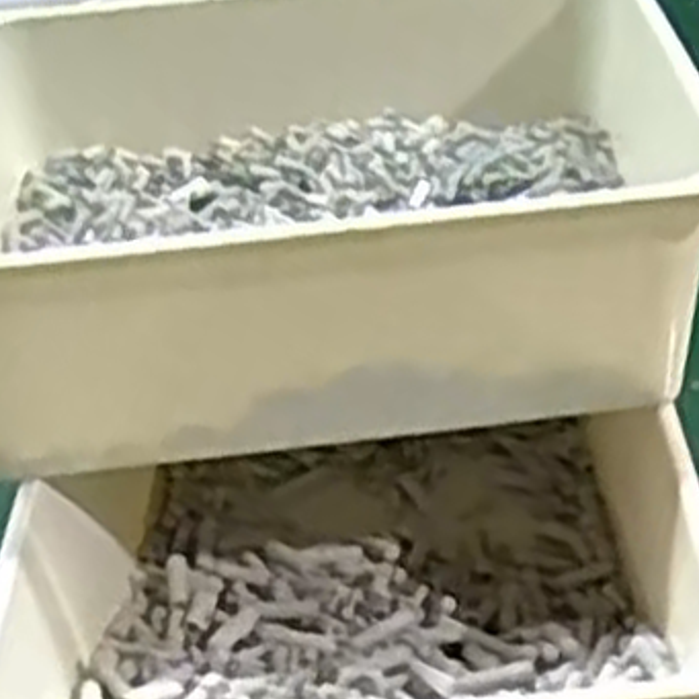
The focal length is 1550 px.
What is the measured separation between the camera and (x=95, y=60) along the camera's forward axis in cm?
78.1

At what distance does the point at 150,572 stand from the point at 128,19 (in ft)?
0.88

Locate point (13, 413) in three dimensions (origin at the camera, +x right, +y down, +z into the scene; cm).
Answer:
(-13.3, 2.5, 63.2)

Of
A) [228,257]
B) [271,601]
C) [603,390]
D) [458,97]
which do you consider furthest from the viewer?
[458,97]

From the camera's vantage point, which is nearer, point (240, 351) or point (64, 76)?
point (240, 351)

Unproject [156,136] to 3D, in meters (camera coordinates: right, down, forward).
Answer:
(-0.099, -0.110, 0.809)

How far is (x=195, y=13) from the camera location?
76.8 centimetres

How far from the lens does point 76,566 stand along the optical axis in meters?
0.68

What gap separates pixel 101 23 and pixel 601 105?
10.06 inches

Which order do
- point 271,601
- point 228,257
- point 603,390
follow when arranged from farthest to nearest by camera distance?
point 271,601, point 603,390, point 228,257

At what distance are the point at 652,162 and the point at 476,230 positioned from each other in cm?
23.8

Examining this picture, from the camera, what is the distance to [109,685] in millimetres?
636

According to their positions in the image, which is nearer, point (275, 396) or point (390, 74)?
point (275, 396)

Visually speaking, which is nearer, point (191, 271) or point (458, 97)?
point (191, 271)

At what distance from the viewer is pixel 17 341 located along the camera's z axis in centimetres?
60.9

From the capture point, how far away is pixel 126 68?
78.5 centimetres

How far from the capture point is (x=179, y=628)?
2.278 ft

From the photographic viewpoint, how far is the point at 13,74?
77.8 centimetres

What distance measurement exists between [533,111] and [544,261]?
22.9 centimetres

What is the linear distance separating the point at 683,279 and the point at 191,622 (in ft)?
0.87

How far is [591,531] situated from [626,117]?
0.22 meters

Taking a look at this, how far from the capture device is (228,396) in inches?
24.67

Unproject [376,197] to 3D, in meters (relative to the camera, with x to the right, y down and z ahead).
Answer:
(0.013, -0.075, 0.763)
